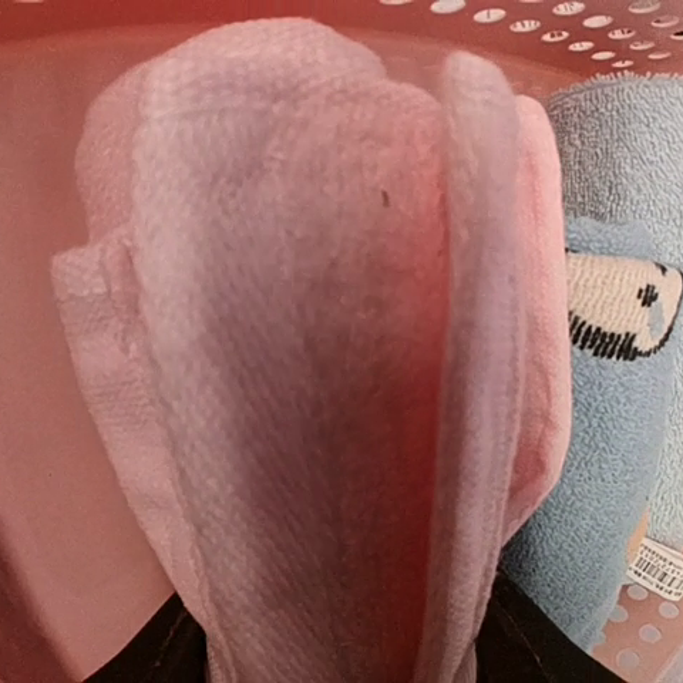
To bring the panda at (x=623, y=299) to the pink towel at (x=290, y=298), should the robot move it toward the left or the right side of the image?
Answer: left
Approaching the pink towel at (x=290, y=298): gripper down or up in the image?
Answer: up
